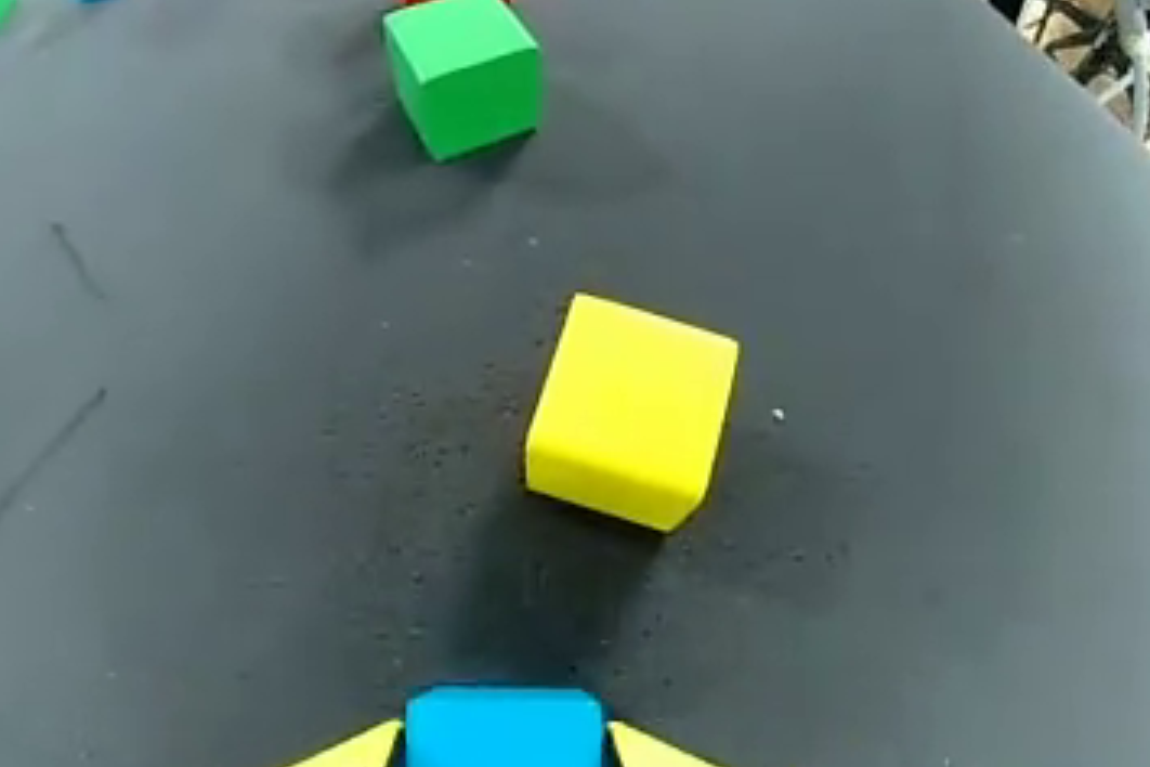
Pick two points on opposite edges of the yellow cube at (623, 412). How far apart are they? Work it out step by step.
Actual span ≈ 3.0 cm
Endpoints: (543, 387), (720, 443)
Apparent span = sqrt((720 - 543)^2 + (443 - 387)^2) = 186 px
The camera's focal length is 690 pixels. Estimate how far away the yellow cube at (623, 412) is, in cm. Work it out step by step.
Distance = focal length * actual span / apparent span = 690 * 3.0 / 186 = 11.1 cm
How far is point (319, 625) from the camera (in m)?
0.13
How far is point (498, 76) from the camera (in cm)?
14.0
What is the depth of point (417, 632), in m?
0.13
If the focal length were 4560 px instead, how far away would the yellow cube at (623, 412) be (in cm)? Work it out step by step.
Distance = focal length * actual span / apparent span = 4560 * 3.0 / 186 = 73.5 cm
